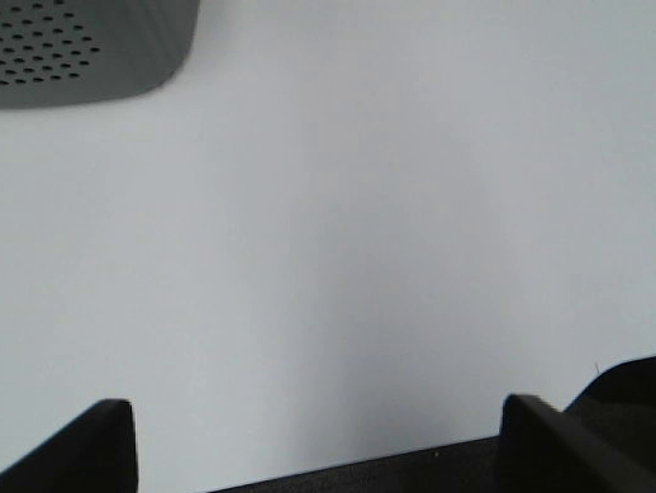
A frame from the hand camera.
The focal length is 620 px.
Moving forward 30cm along where it's aimed, does the hand stay short of the grey perforated basket at (41, 52)?
A: Yes
B: No
-> B
Sideways adjustment for the grey perforated basket at (41, 52)?
A: 13.6cm to the right
B: 13.6cm to the left
-> B
